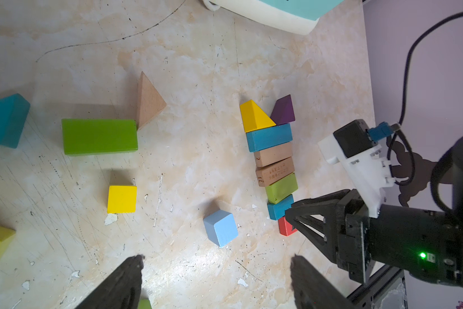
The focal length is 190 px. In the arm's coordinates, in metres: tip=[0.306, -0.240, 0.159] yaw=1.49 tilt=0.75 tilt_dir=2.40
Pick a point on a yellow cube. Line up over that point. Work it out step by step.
Yellow cube: at (121, 199)
Where the gripper would land: (151, 219)
Offset right in the picture ≈ -0.035 m
Offset up in the picture ≈ 0.024 m
Picture right, in the arm's axes = (cos(yaw), sin(yaw)) = (cos(1.49), sin(1.49)) = (0.081, 0.997)
Picture up, in the arm's axes = (-sin(yaw), cos(yaw)) = (-0.997, 0.081)
Move = offset right × picture right + offset up × picture up = -0.035 × (0.081, 0.997) + 0.024 × (-0.997, 0.081) = (-0.027, -0.033) m
Goal = tip + move = (0.306, -0.240) + (-0.027, -0.033) = (0.279, -0.273) m
Distance to move = √((-0.027)² + (-0.033)²) = 0.043 m
Already lined up (within 0.02 m)? 0.043 ≥ 0.02, so no
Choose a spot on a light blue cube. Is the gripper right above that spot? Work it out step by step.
Light blue cube: at (219, 229)
Where the gripper would land: (151, 219)
Offset right in the picture ≈ 0.075 m
Offset up in the picture ≈ -0.013 m
Picture right, in the arm's axes = (cos(yaw), sin(yaw)) = (cos(1.49), sin(1.49)) = (0.081, 0.997)
Picture up, in the arm's axes = (-sin(yaw), cos(yaw)) = (-0.997, 0.081)
Move = offset right × picture right + offset up × picture up = 0.075 × (0.081, 0.997) + (-0.013) × (-0.997, 0.081) = (0.019, 0.074) m
Goal = tip + move = (0.306, -0.240) + (0.019, 0.074) = (0.325, -0.166) m
Distance to move = √(0.019² + 0.074²) = 0.076 m
Lined up (within 0.02 m)? 0.076 ≥ 0.02, so no
